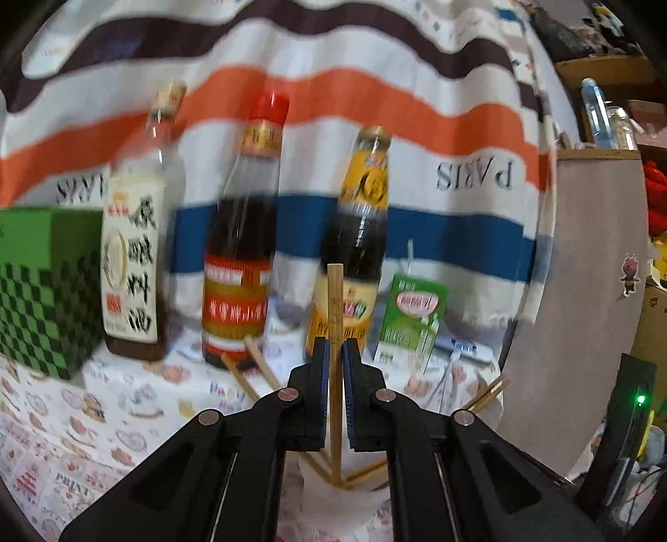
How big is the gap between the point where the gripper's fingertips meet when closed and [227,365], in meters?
0.121

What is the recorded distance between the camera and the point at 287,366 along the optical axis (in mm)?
245

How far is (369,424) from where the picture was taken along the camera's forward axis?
0.071 m

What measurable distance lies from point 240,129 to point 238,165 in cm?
4.1

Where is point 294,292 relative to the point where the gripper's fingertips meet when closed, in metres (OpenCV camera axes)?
(-0.038, -0.020, 0.124)

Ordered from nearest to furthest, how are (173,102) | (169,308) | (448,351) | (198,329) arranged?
(173,102) → (169,308) → (198,329) → (448,351)

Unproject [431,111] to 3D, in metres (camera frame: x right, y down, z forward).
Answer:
(0.126, -0.211, 0.257)

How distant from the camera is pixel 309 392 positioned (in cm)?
8.4

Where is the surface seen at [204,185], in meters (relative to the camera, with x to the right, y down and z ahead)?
(-0.114, -0.083, 0.198)

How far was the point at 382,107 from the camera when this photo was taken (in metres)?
0.226

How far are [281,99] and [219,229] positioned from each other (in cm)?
13.0

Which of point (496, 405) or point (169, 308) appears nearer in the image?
point (169, 308)

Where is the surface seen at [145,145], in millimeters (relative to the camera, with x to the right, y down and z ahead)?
(-155, -111, 150)

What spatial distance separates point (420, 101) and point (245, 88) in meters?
0.202

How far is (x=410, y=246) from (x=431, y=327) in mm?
94

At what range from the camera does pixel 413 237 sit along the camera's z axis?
0.970ft

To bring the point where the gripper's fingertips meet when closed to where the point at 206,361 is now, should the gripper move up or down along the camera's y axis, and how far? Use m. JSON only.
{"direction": "down", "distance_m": 0.044}

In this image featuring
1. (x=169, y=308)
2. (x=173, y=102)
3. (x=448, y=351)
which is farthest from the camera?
(x=448, y=351)

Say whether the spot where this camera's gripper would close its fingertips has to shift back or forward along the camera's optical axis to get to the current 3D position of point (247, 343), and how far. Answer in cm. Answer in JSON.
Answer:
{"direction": "forward", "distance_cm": 7.3}

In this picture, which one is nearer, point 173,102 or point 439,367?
point 173,102

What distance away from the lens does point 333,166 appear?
0.226 m

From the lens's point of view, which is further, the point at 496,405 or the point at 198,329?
the point at 496,405

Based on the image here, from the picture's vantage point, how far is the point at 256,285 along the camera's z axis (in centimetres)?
20.6

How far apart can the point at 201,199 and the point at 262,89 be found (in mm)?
133

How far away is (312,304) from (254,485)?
0.697 ft

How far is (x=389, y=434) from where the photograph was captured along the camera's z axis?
0.066 meters

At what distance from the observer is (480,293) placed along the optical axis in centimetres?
23.5
